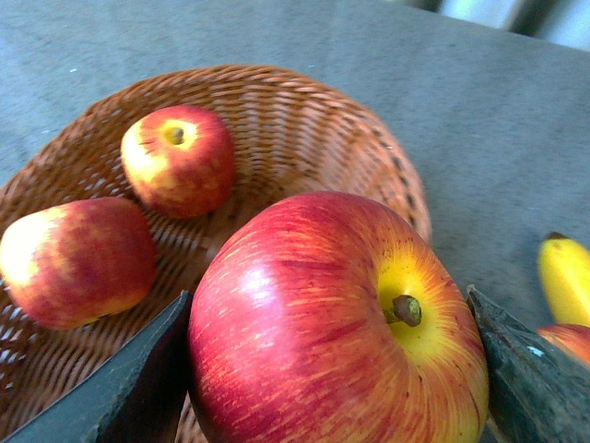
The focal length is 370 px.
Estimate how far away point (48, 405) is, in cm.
19.7
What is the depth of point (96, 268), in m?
0.176
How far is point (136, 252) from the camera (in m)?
0.195
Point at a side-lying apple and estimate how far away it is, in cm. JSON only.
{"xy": [75, 261], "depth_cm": 17.1}
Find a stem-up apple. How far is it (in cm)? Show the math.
Pixel: (177, 160)
Opposite edges: (128, 180), (234, 144)
Apparent size = sqrt((234 - 128)^2 + (180 - 144)^2) = 112 px
Real size: about 6.8 cm
Depth = focal length * real size / apparent size = 370 * 6.8 / 112 = 22.5 cm
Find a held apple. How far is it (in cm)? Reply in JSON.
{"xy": [313, 315], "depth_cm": 6.9}
